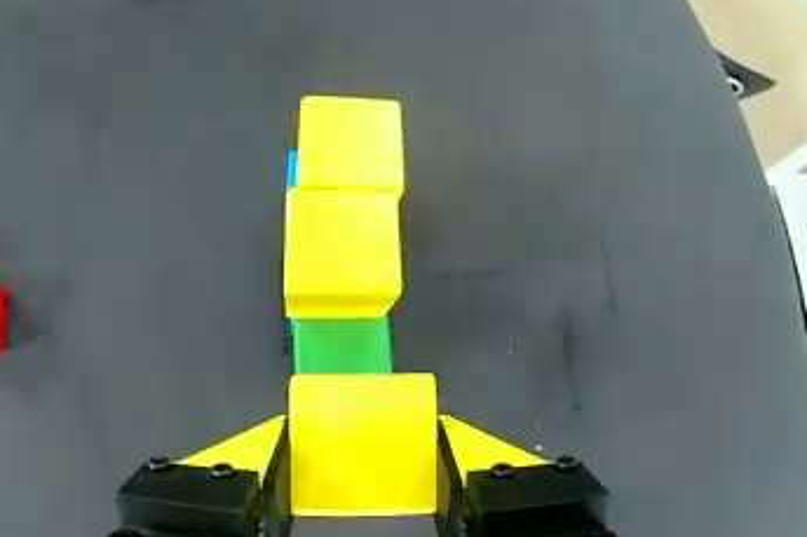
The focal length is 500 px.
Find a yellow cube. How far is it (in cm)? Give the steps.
Location: (343, 247)
Edge pixels: (342, 191), (342, 317)
Apparent span = 317 - 191 = 126 px
Physical span ≈ 3.4 cm
Distance = focal length × physical span / apparent span = 500 × 3.4 / 126 = 13.5 cm
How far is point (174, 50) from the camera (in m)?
0.246
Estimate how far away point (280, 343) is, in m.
0.204
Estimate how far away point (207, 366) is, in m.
0.196
